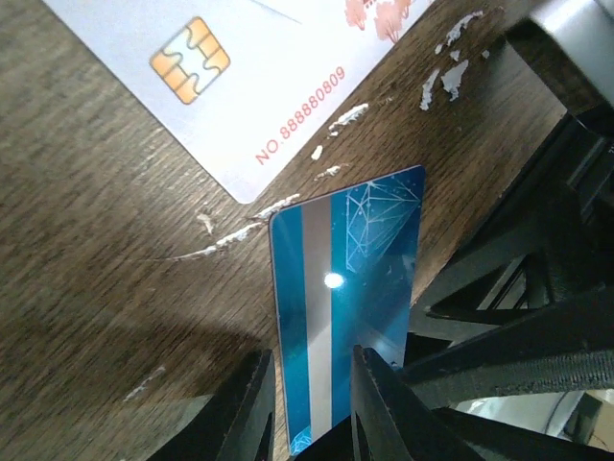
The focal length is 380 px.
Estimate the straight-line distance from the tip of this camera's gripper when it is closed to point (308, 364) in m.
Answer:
0.014

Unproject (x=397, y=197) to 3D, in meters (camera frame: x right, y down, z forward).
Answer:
(0.025, -0.010, 0.107)

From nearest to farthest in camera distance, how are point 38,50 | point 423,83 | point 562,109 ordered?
point 38,50, point 423,83, point 562,109

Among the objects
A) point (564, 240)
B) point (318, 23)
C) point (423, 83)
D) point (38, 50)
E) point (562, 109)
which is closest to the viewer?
point (38, 50)

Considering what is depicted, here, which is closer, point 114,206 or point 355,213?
point 114,206

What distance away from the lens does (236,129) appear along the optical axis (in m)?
0.069

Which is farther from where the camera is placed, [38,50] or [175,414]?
[175,414]

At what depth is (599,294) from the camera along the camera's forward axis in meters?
0.078

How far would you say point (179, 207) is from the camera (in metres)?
0.068

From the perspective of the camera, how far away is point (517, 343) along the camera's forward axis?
84mm

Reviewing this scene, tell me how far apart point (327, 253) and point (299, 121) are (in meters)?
0.035

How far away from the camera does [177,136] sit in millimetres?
63

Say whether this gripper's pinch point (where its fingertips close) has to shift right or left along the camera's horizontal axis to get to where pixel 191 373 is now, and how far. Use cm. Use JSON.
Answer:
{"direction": "left", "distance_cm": 2.7}

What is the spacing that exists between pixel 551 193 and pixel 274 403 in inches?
4.63

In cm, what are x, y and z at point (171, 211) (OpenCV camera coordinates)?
(-2.5, -0.4, 6.7)

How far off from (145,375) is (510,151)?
0.467ft

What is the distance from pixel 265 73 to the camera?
69 millimetres

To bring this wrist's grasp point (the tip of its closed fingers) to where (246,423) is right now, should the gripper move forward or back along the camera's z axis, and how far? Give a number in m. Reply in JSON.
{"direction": "back", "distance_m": 0.031}

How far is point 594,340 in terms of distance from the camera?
0.071 meters

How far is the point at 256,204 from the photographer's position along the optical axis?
0.078m

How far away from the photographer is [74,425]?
0.070 metres

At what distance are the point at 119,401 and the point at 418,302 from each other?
0.359ft

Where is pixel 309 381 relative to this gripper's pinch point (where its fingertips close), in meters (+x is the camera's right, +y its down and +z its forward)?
(-0.001, 0.009, 0.017)

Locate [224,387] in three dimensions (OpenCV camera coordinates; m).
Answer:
(-0.016, 0.029, 0.071)

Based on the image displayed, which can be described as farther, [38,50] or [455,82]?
[455,82]

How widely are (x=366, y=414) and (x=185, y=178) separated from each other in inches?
2.38
